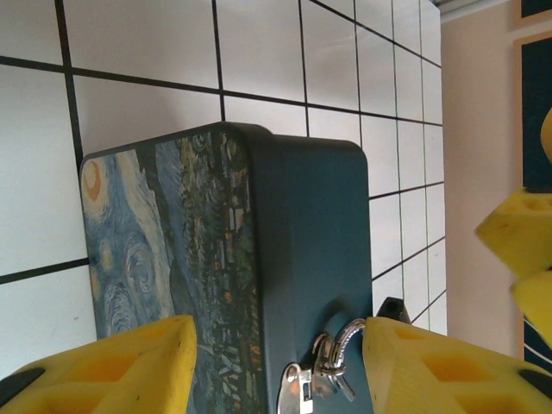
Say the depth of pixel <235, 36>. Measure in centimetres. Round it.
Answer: The camera sees pixel <235, 36> at a depth of 25 centimetres.
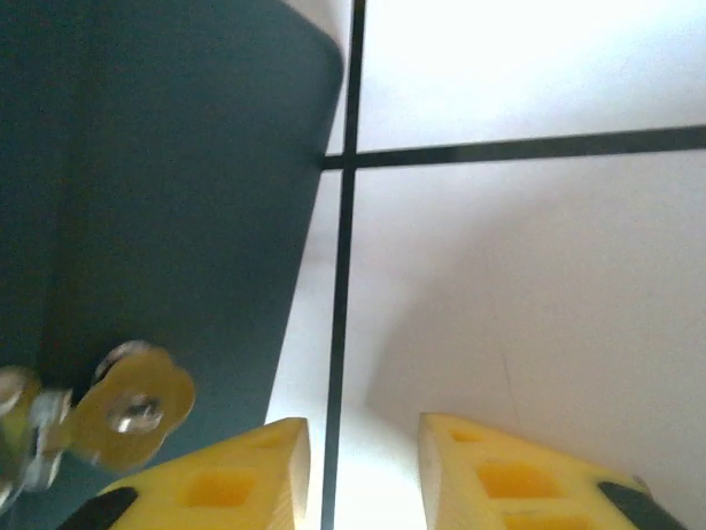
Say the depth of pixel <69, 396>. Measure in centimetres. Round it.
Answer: The camera sees pixel <69, 396> at a depth of 7 centimetres.
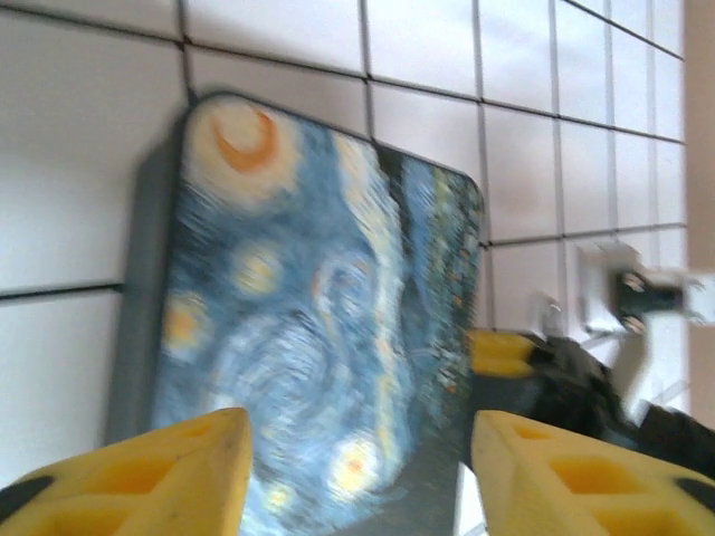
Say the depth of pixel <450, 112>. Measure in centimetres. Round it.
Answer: The camera sees pixel <450, 112> at a depth of 29 centimetres.
